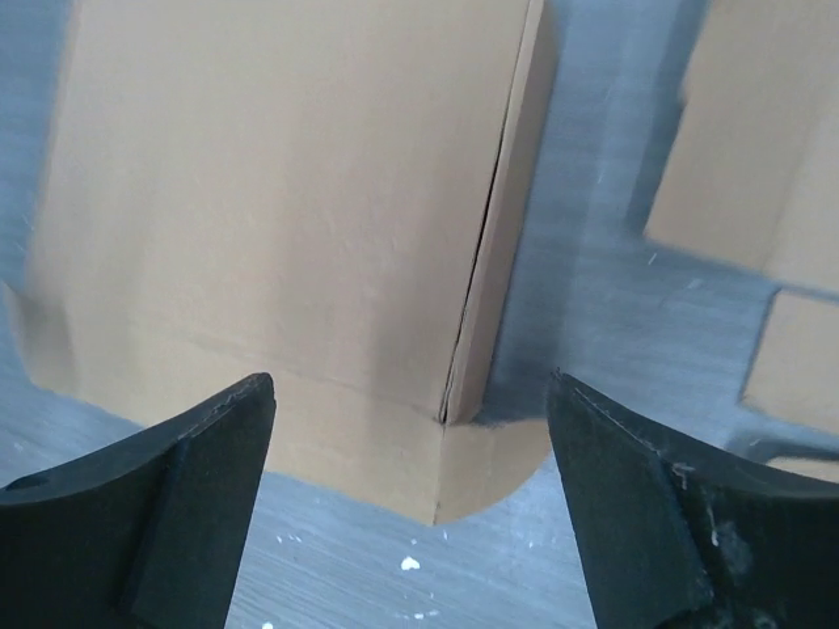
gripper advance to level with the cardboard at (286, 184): 12.2 cm
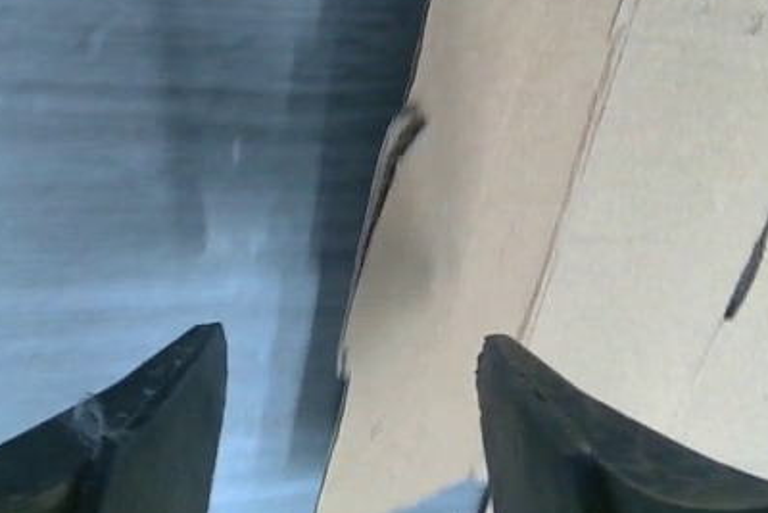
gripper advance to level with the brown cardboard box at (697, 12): 6.6 cm
